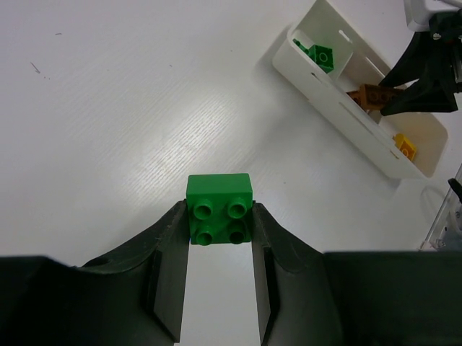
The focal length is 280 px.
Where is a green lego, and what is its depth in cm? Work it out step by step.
Location: (219, 198)
Edges: (218, 174), (220, 242)
Apparent size = √((220 − 218)² + (242 − 174)²) = 68 px
True size ≈ 3.5 cm
Depth = focal length × true size ÷ apparent size = 280 × 3.5 ÷ 68 = 14.4 cm
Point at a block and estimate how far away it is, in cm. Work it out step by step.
Location: (405, 144)
Edges: (395, 135), (414, 155)
Apparent size = √((414 − 395)² + (155 − 135)²) = 28 px
True size ≈ 4.1 cm
Depth = focal length × true size ÷ apparent size = 280 × 4.1 ÷ 28 = 41.0 cm
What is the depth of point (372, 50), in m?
0.378
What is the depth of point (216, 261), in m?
0.325
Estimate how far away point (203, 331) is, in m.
0.310
